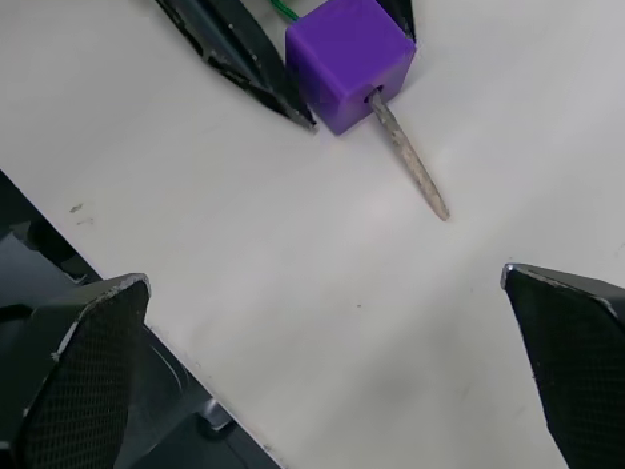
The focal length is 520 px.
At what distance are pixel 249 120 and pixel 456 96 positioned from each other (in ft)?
0.233

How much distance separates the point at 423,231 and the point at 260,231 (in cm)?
5.2

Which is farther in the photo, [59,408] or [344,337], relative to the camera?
[344,337]

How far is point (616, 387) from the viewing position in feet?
0.237

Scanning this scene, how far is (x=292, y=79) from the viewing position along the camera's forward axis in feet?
0.577

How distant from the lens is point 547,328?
3.62 inches

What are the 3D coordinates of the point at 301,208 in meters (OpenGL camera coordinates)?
(-0.004, 0.008, -0.170)

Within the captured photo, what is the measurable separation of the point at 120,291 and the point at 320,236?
0.285 ft

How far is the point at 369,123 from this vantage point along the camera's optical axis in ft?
0.586

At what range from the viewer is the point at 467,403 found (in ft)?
0.502

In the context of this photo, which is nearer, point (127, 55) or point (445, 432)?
point (445, 432)

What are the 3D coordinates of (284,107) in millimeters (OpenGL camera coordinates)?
(-9, 41, -170)

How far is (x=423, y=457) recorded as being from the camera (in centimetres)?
15.0

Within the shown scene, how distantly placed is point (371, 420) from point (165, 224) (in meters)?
0.088

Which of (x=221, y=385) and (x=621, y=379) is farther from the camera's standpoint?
(x=221, y=385)

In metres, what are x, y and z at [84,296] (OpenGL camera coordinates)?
(-0.037, -0.010, -0.081)

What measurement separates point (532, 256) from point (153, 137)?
129 millimetres

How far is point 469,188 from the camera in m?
0.174

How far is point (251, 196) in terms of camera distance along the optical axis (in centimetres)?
17.1

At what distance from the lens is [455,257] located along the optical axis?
0.167 m

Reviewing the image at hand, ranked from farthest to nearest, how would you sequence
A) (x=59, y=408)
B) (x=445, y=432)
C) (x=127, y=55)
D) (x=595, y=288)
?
(x=127, y=55) > (x=445, y=432) > (x=595, y=288) > (x=59, y=408)

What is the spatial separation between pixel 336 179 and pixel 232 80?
49mm

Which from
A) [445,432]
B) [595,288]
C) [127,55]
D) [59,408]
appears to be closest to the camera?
[59,408]
